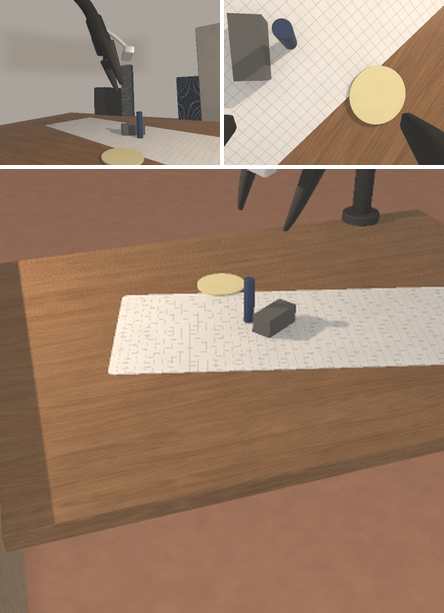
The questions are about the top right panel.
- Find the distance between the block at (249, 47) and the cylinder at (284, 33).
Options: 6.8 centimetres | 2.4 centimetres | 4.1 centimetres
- 6.8 centimetres
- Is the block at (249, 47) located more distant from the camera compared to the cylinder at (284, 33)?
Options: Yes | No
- Yes
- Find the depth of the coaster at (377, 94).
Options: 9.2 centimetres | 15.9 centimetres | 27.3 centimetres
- 27.3 centimetres
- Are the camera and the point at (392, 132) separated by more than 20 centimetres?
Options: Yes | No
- Yes
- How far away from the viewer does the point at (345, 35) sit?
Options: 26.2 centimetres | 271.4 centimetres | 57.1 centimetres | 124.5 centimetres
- 26.2 centimetres
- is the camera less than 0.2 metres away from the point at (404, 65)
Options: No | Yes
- No
